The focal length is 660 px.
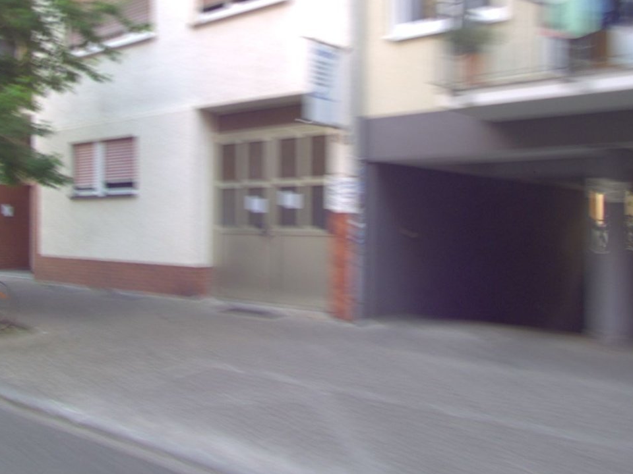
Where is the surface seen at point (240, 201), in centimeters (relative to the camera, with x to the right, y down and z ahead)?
(-124, -55, 1057)

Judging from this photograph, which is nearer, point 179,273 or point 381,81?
point 381,81

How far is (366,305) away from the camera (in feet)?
29.2

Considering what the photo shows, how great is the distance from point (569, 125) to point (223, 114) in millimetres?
5447

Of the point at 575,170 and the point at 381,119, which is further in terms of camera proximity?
the point at 575,170

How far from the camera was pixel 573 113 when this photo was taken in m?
7.48

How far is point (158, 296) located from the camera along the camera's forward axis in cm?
1113

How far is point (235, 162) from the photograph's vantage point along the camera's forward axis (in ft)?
35.5

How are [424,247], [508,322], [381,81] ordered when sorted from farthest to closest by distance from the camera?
[508,322] > [424,247] > [381,81]

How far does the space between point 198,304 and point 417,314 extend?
3.37m

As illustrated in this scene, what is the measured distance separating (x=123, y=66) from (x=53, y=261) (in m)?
4.21

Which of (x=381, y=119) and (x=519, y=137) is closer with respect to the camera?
(x=519, y=137)

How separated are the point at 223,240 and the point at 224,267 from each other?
1.41ft

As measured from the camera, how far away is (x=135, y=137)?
11.6 m

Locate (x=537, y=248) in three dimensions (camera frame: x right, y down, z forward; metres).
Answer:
(4.63, 0.22, 14.79)

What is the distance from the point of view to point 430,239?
10402mm

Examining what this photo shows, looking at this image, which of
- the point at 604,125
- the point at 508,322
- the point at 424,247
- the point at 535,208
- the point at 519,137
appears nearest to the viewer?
the point at 604,125

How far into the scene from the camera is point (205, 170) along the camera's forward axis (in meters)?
10.8

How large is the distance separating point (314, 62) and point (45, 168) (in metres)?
4.46

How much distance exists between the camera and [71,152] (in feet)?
41.5

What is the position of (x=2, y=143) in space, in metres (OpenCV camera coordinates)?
(-4.20, -1.21, 8.32)

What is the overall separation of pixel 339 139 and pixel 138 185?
4.23 m

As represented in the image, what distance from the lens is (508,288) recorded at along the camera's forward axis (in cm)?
1330
